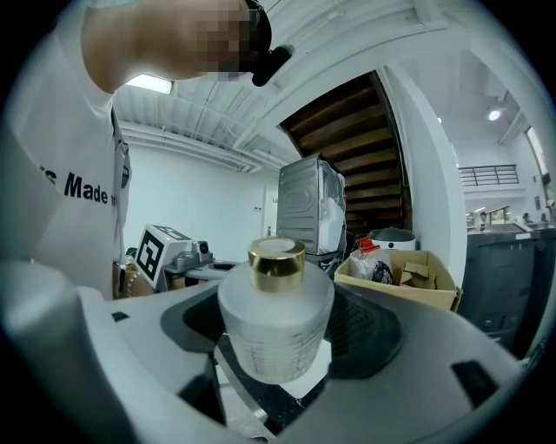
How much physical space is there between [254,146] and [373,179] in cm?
205.2

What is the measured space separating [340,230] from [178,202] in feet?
8.066

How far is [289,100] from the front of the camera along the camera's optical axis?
43.20 inches

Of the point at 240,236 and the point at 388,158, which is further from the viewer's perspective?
the point at 240,236

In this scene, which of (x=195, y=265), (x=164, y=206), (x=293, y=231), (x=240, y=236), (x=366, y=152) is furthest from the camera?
(x=240, y=236)

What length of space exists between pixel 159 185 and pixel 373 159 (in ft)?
10.730

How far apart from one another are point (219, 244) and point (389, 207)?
10.101ft

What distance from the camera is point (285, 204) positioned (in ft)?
4.170

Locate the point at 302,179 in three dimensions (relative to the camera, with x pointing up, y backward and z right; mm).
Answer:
(367, -1135, 204)

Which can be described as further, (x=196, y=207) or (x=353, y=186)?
(x=196, y=207)

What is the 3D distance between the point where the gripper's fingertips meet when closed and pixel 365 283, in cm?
53.9

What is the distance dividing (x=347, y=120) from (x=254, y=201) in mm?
2305

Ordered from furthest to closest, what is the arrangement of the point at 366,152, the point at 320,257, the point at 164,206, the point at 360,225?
the point at 360,225 > the point at 164,206 > the point at 366,152 > the point at 320,257

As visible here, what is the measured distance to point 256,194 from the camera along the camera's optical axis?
296.8cm

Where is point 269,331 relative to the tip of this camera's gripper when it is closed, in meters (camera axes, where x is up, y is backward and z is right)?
(0.004, 0.060, 0.002)

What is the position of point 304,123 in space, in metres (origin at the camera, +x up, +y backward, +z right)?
(1.255, -1.463, 0.317)

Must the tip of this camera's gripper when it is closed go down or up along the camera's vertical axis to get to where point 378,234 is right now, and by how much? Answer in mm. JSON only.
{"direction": "down", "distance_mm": 103}

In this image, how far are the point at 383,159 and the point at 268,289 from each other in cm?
198.5

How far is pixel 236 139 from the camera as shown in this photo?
2.086 meters

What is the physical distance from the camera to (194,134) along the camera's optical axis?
73.86 inches

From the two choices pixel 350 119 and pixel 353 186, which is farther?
pixel 353 186

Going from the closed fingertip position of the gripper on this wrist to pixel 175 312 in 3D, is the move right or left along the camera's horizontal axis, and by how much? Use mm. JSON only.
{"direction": "left", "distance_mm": 40}

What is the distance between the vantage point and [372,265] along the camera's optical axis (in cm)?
62.3

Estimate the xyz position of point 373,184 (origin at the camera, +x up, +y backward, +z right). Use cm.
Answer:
(55.7, -175.2, 146.5)

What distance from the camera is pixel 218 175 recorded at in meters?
2.393

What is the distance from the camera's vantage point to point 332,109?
117.9 centimetres

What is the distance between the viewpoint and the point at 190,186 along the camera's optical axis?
2.055 m
